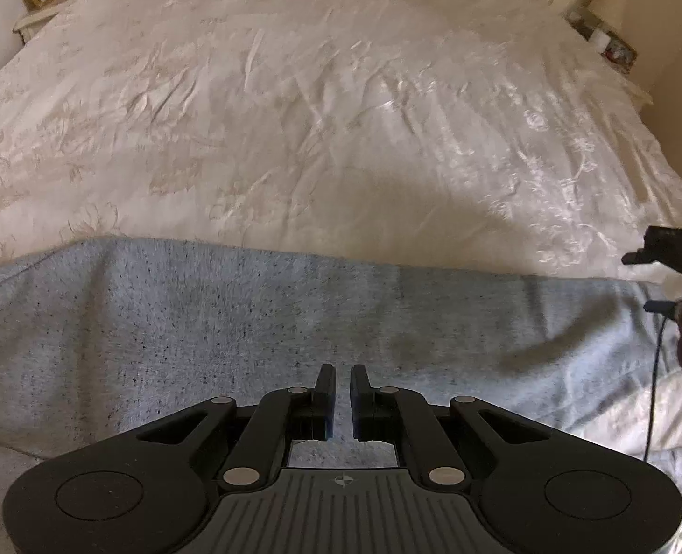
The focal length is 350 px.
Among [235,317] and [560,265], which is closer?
[235,317]

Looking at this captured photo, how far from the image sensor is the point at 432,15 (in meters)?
0.58

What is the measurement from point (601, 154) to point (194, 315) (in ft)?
2.14

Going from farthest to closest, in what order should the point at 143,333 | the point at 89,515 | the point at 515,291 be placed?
the point at 515,291
the point at 143,333
the point at 89,515

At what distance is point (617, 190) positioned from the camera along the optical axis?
420 millimetres

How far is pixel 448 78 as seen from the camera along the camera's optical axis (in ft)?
1.46

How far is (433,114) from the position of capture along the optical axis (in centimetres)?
39.0

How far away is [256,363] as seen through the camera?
223 mm

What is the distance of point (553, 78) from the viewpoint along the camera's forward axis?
566 mm

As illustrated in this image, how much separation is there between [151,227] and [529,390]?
13.73 inches

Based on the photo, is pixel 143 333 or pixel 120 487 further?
pixel 143 333

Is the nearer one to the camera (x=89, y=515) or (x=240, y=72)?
(x=89, y=515)

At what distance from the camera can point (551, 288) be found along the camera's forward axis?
0.30 m

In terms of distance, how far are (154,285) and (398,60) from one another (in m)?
0.45

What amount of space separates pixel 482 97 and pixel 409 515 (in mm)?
535

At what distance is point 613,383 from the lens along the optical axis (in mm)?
267

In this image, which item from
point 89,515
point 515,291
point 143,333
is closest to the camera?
point 89,515

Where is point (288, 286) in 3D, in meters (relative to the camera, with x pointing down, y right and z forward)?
(0.007, -0.039, 0.255)

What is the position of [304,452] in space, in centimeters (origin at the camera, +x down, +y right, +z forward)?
(11.0, -2.4, 20.1)

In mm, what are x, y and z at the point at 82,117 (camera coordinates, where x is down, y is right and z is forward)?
(-206, -323, 316)

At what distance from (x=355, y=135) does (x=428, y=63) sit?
24.2 centimetres

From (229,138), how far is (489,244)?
0.27 meters

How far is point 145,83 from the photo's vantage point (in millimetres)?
351
